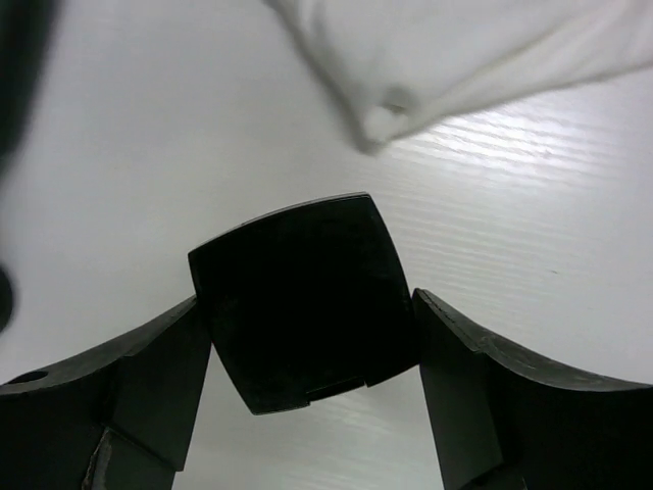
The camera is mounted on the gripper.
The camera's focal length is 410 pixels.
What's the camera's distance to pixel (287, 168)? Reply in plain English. I'd say 21.0 centimeters.
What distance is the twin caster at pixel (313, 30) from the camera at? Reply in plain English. I can't find the twin caster in this picture.
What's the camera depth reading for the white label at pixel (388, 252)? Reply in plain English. I can't answer that: there isn't a white label in the photo.
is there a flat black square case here yep
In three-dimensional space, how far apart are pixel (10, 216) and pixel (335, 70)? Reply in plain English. About 19.2 centimeters apart.
